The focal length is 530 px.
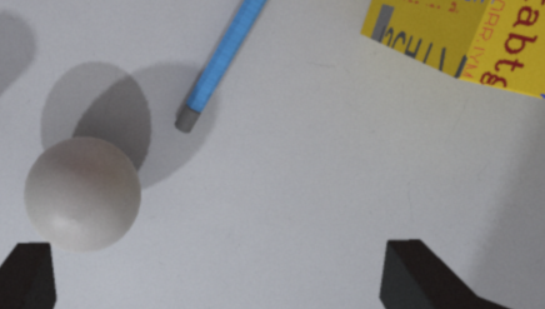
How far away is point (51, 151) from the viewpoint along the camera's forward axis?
0.233 meters

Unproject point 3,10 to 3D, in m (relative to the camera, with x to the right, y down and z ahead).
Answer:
(-0.129, -0.070, 0.238)

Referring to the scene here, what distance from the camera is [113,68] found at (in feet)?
0.847

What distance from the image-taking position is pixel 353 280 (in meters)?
0.328

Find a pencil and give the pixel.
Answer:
[250, 8]

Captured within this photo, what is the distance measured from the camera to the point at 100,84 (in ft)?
0.852

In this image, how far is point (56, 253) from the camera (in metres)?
0.290

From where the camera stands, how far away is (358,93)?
0.937 feet

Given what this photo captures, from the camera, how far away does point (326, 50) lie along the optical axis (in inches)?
10.81

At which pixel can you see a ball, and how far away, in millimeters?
(83, 195), 223 millimeters

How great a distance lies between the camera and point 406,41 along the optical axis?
22.4cm

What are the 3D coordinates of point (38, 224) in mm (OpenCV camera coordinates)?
(-106, 32, 228)
